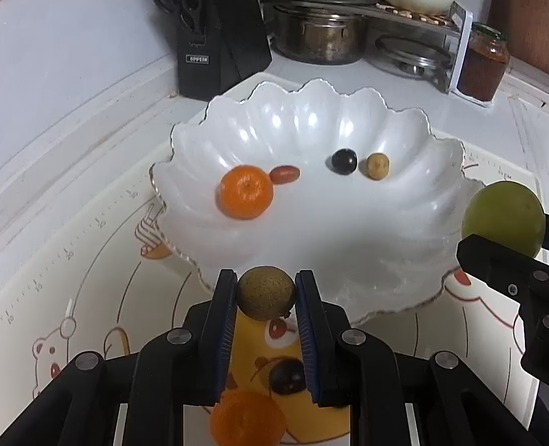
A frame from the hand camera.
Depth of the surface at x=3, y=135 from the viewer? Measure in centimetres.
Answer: 25.2 cm
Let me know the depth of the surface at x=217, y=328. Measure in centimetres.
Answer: 8.2 cm
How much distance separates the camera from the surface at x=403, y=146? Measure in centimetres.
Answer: 31.1 cm
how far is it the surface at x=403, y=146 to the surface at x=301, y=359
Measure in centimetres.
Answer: 24.4 cm
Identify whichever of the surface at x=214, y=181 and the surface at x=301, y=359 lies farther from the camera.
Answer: the surface at x=214, y=181
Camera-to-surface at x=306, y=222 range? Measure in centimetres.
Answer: 28.3 cm
